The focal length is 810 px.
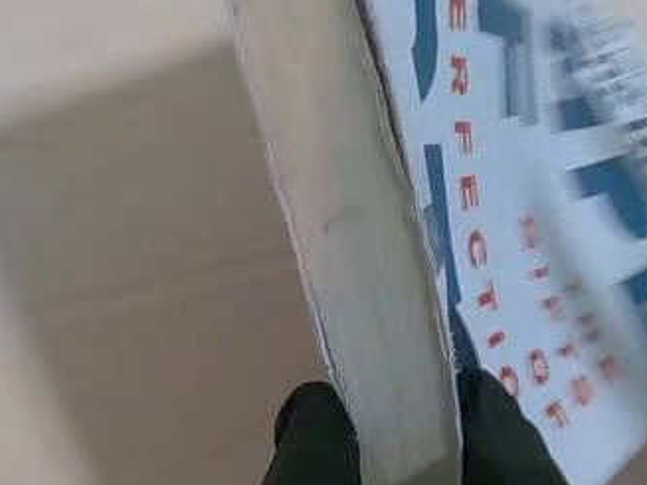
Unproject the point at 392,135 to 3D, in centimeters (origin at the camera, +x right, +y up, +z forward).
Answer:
(0.7, 1.0, 7.8)

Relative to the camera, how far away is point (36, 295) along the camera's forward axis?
0.171 metres

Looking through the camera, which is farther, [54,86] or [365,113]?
[54,86]

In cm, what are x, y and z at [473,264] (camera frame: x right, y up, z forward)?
(2.3, -0.3, 12.5)

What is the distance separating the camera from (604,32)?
20.9 cm

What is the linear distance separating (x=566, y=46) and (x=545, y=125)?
1.23 inches

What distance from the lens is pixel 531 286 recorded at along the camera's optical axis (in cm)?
13.8

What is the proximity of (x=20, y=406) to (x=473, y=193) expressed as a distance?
0.099m

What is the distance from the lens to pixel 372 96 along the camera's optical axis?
79 mm

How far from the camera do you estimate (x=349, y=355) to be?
0.080 m

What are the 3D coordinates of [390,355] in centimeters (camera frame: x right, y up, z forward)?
(0.7, -1.1, 7.8)

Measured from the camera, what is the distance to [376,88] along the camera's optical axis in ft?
0.258

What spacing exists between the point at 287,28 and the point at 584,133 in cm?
10.4

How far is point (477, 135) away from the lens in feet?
0.428

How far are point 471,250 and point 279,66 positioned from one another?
0.054m

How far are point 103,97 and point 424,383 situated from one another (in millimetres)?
140

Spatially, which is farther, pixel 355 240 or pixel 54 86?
pixel 54 86

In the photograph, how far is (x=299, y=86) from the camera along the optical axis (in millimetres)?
81

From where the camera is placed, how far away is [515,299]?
0.437 feet

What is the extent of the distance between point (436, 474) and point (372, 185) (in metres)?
0.029
